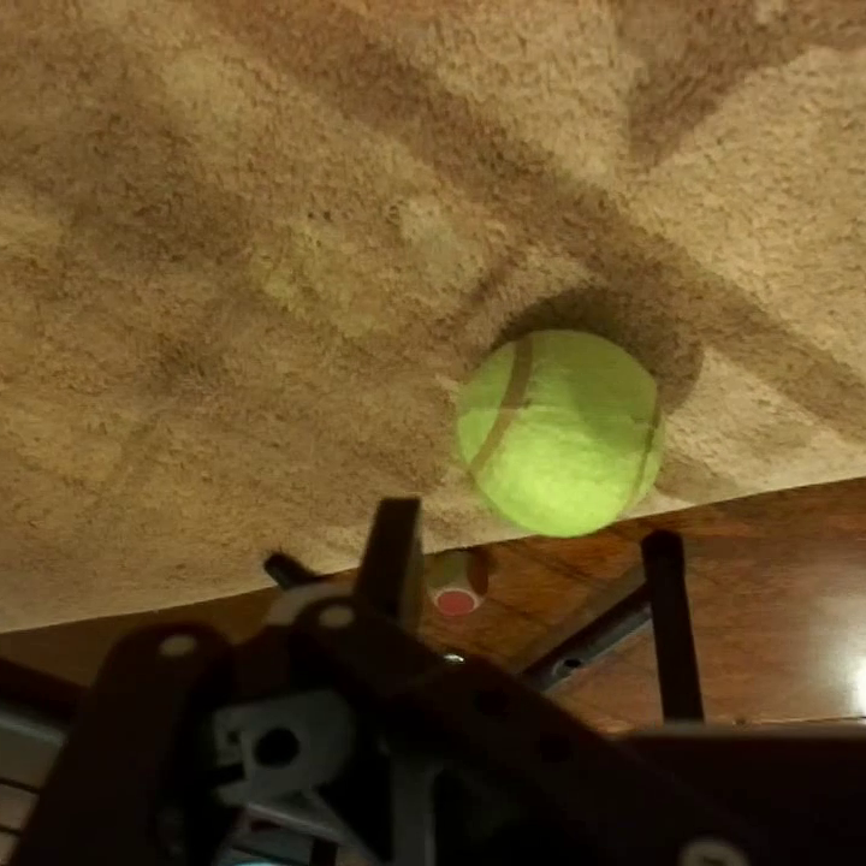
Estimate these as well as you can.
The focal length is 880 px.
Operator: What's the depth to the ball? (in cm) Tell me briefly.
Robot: Approximately 24.2 cm.
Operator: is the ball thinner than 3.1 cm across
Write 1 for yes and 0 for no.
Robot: 0
